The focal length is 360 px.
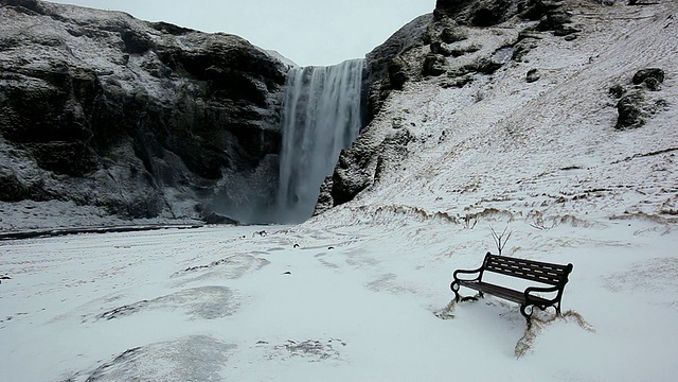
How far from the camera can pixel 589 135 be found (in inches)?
587

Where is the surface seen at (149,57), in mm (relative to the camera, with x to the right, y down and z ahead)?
(-22647, -15923, 43562)

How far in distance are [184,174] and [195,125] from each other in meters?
6.24

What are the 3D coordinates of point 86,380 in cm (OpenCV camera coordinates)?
(-225, 168, 323)

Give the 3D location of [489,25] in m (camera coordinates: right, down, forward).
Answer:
(15.86, -17.31, 38.22)

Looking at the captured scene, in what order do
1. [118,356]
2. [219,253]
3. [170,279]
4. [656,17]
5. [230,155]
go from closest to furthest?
[118,356] → [170,279] → [219,253] → [656,17] → [230,155]

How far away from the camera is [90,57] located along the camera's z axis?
129 ft

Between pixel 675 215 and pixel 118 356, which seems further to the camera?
pixel 675 215

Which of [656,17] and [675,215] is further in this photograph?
[656,17]

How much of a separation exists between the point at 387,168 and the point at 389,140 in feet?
9.36

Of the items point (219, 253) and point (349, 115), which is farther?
point (349, 115)

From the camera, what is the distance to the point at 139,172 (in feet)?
129

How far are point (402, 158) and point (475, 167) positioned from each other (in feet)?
21.5

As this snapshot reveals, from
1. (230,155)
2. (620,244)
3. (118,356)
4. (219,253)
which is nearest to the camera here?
(118,356)

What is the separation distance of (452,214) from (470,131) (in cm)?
1239

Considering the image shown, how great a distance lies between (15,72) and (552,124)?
142 ft

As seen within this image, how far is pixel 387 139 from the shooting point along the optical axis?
2486cm

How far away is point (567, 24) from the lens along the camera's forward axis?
2983cm

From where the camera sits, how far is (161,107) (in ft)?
138

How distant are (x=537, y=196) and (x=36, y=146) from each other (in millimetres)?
40816

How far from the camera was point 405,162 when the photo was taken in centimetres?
2241

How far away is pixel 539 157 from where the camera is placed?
1495 centimetres

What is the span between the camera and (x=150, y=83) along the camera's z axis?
42219 mm
